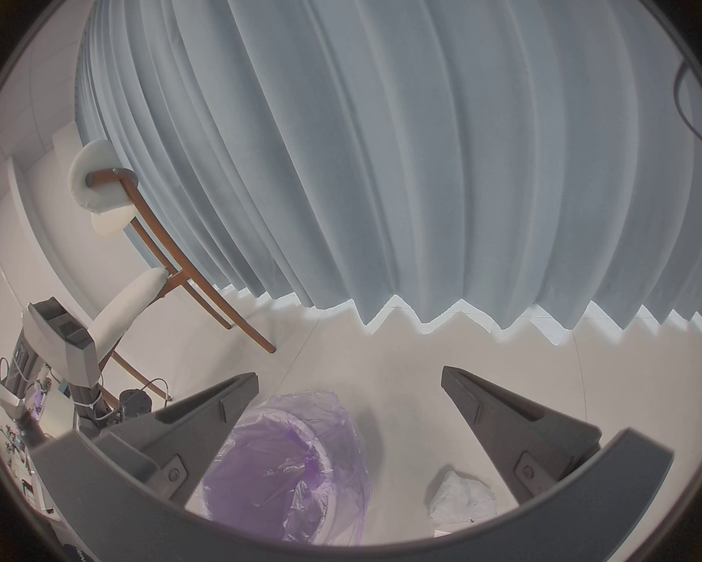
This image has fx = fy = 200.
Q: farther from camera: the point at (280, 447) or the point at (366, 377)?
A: the point at (366, 377)
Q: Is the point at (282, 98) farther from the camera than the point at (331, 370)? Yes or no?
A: no
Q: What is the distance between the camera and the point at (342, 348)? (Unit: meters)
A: 0.596 meters
